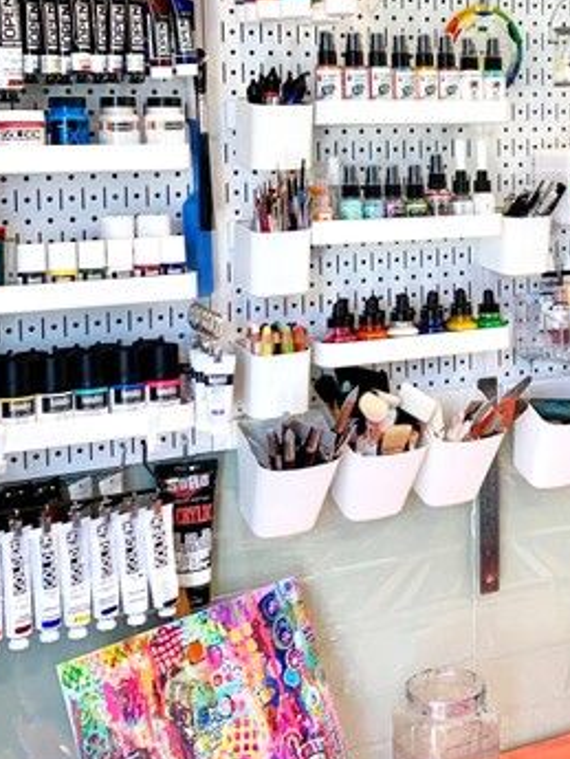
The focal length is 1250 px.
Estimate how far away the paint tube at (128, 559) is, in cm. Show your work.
Endpoints: (124, 506), (135, 626)
True size ≈ 13.7 cm
Size in the image = √((135 - 124)² + (626 - 506)²) = 121 px
Distance = focal length · true size / size in the image = 1250 · 13.7 / 121 = 141.5 cm
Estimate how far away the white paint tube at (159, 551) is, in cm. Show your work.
Endpoints: (154, 499), (167, 617)
True size ≈ 13.7 cm
Size in the image = √((167 - 154)² + (617 - 499)²) = 119 px
Distance = focal length · true size / size in the image = 1250 · 13.7 / 119 = 143.9 cm
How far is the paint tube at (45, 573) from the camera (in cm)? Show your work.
Endpoints: (43, 520), (53, 641)
True size ≈ 13.4 cm
Size in the image = √((53 - 43)² + (641 - 520)²) = 121 px
Distance = focal length · true size / size in the image = 1250 · 13.4 / 121 = 138.4 cm
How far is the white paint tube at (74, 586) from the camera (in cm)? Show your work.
Endpoints: (69, 519), (78, 640)
True size ≈ 13.4 cm
Size in the image = √((78 - 69)² + (640 - 519)²) = 121 px
Distance = focal length · true size / size in the image = 1250 · 13.4 / 121 = 138.4 cm
